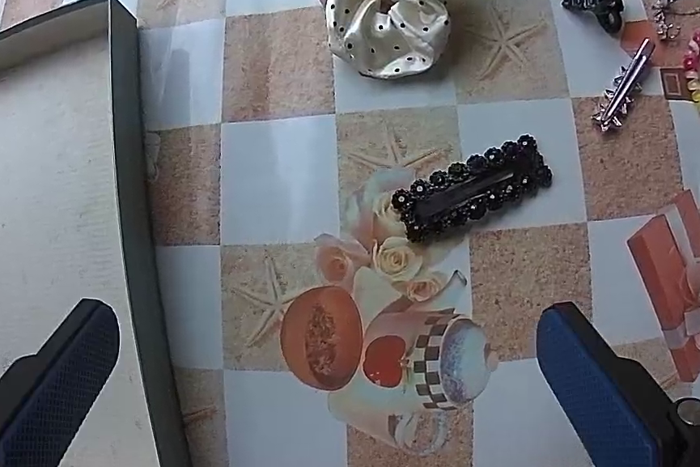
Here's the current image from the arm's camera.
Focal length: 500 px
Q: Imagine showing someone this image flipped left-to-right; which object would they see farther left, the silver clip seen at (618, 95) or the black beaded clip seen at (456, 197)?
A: the silver clip
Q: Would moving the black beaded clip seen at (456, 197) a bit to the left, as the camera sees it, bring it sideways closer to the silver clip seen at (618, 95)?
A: no
